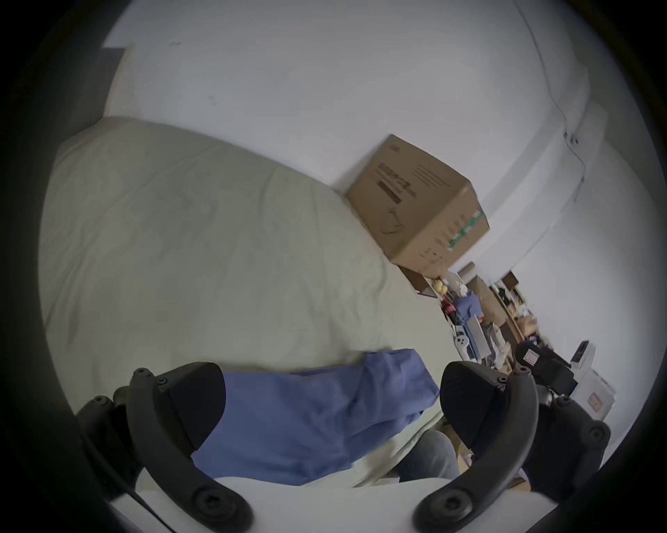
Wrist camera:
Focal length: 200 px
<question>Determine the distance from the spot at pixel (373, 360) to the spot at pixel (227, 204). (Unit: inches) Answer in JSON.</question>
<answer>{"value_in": 19.1}</answer>
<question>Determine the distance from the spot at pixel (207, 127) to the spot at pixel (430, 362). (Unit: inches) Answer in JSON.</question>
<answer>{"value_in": 51.4}</answer>
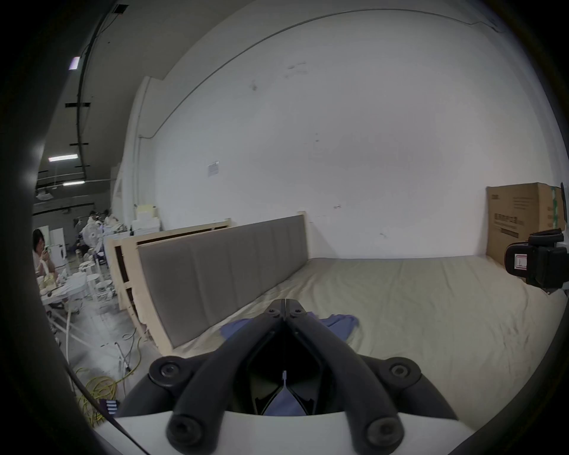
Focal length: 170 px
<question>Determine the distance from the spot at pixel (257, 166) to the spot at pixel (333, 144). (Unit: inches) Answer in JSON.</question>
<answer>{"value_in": 28.8}</answer>
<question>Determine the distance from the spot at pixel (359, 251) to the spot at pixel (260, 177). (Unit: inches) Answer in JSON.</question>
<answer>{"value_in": 42.9}</answer>
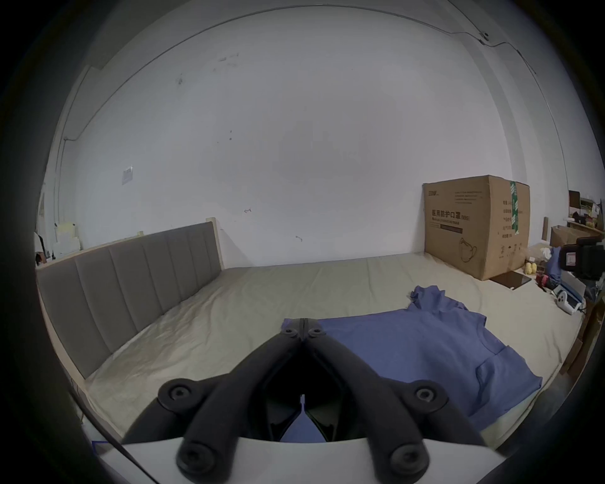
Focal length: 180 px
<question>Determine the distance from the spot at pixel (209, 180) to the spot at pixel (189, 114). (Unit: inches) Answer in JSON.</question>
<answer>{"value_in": 26.9}</answer>
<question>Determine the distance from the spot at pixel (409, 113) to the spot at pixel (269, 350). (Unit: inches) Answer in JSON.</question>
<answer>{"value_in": 60.1}</answer>
